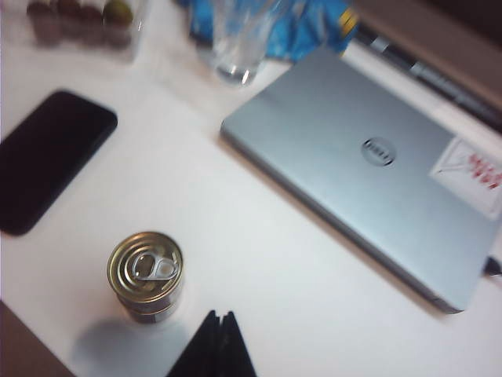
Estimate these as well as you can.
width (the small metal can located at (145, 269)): 2 in.
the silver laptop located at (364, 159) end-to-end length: 12 in.
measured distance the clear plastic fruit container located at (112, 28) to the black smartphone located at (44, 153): 7 in.
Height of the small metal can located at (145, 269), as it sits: 3 in.
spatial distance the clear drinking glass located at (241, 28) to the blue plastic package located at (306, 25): 7 in.
